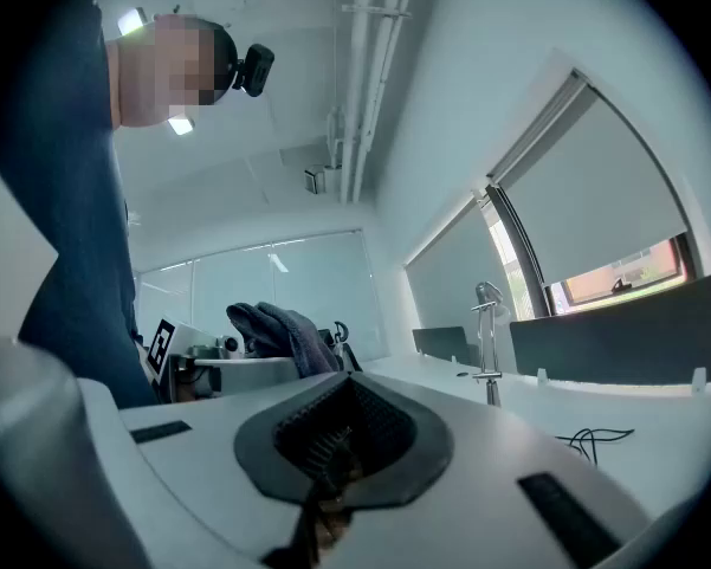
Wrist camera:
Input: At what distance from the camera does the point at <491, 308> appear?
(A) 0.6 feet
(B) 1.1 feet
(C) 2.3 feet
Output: B
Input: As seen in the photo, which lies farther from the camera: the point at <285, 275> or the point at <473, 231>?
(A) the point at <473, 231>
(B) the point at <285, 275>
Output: B
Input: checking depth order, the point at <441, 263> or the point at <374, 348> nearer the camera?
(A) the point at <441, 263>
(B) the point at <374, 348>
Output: A
